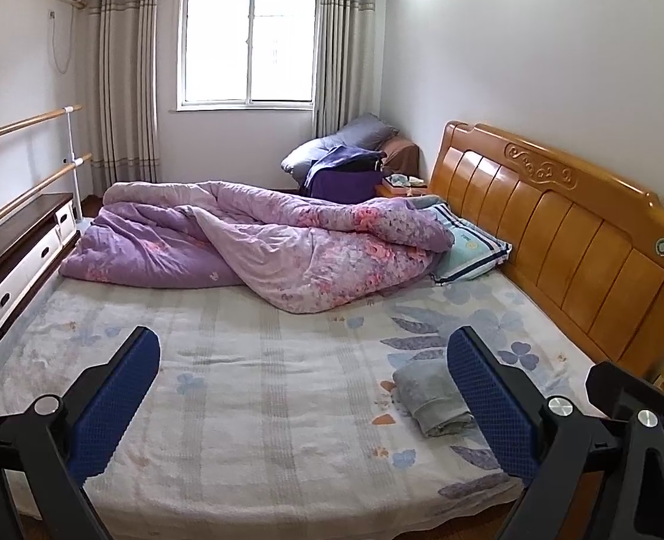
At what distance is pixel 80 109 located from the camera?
2.405 m

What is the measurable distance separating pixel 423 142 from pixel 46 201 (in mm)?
2882

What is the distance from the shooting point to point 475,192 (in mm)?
1710

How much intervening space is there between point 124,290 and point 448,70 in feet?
7.359

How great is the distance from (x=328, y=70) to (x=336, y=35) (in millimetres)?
350

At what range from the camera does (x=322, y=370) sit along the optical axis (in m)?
0.970

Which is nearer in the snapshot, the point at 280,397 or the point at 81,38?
the point at 280,397

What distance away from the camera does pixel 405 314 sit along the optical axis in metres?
1.227

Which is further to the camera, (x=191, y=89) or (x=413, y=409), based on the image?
(x=191, y=89)

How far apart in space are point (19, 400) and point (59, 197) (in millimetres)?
2114

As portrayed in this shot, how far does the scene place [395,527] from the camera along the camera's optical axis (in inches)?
27.50

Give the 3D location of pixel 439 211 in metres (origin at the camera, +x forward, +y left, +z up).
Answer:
(1.820, -0.567, 0.296)

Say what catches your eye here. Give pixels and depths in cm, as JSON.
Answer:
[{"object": "bed", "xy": [274, 409], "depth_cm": 82.9}]

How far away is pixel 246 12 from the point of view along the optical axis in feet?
8.812

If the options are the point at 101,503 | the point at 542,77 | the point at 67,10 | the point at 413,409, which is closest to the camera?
the point at 101,503

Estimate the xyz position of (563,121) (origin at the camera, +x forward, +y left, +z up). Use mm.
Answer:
(1182, -977, 573)

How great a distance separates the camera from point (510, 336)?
1.115 metres

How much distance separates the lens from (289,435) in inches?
30.07
